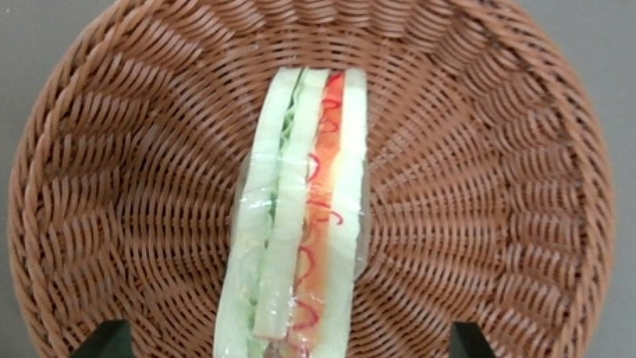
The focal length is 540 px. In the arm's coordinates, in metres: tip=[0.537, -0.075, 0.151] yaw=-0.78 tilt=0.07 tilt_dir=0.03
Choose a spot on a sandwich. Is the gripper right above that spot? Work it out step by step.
Sandwich: pixel (299, 220)
Spot straight below the gripper: (296, 290)
Gap right in the picture ≈ 0.002 m
Gap up in the picture ≈ 0.020 m
Picture right, in the arm's axes = (cos(yaw), sin(yaw)) = (cos(-0.78), sin(-0.78)) = (0.711, -0.703)
Picture up, in the arm's axes = (-sin(yaw), cos(yaw)) = (0.703, 0.711)
Move = gap right · picture right + gap up · picture up = 0.002 · (0.711, -0.703) + 0.020 · (0.703, 0.711) = (0.015, 0.013) m
New position = tip + move = (0.537, -0.075) + (0.015, 0.013) = (0.552, -0.062) m
Length of the move = √(0.015² + 0.013²) = 0.01985 m
Lined up (within 0.02 m)? 0.01985 < 0.02, so yes
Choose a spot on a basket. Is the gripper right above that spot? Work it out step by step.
Basket: pixel (485, 95)
Spot straight below the gripper: (296, 290)
Gap right in the picture ≈ 0.100 m
Gap up in the picture ≈ 0.069 m
Picture right, in the arm's axes = (cos(yaw), sin(yaw)) = (cos(-0.78), sin(-0.78)) = (0.711, -0.703)
Picture up, in the arm's axes = (-sin(yaw), cos(yaw)) = (0.703, 0.711)
Move = gap right · picture right + gap up · picture up = 0.100 · (0.711, -0.703) + 0.069 · (0.703, 0.711) = (0.120, -0.021) m
New position = tip + move = (0.537, -0.075) + (0.120, -0.021) = (0.657, -0.096) m
Length of the move = √(0.120² + (-0.021)²) = 0.122 m
Lined up (within 0.02 m)? 0.122 ≥ 0.02, so no
